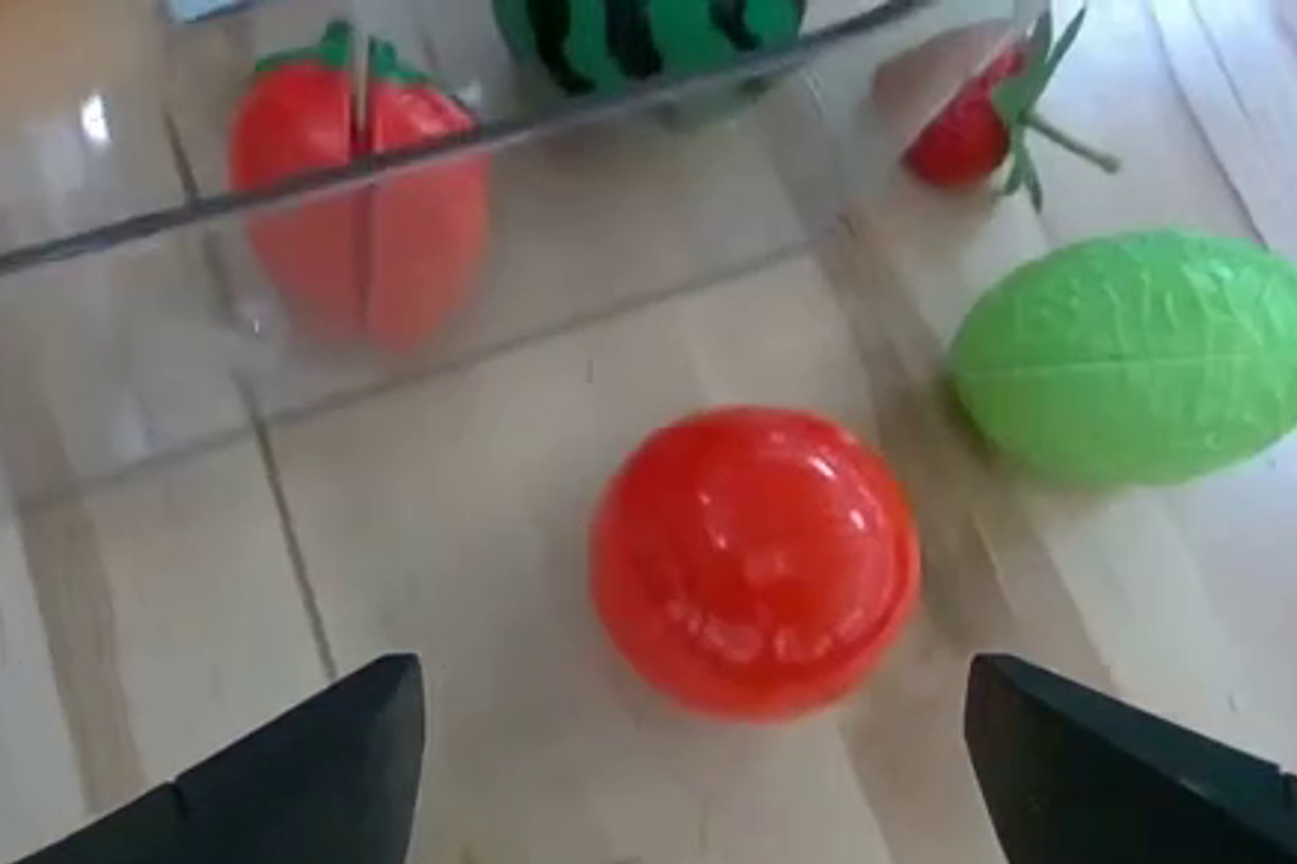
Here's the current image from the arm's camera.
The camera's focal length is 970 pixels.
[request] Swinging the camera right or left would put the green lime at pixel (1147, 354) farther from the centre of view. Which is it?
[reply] left
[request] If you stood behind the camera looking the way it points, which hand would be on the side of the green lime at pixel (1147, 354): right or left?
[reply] right
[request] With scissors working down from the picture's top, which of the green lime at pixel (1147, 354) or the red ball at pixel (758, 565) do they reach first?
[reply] the green lime
